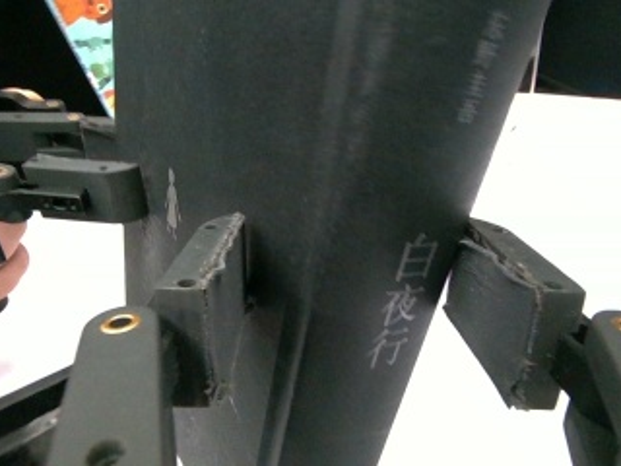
**Question:** distance camera the point at 68,169
(a) 0.305 meters
(b) 0.153 meters
(c) 0.077 meters
(d) 0.038 meters
**Answer:** (b) 0.153 meters

**Question:** For the point at 350,441 and the point at 228,331, which is farther from the camera?
(a) the point at 228,331
(b) the point at 350,441
**Answer:** (b) the point at 350,441

**Question:** From the camera, how far is the point at 468,140?
(a) 0.083 meters
(b) 0.179 meters
**Answer:** (a) 0.083 meters

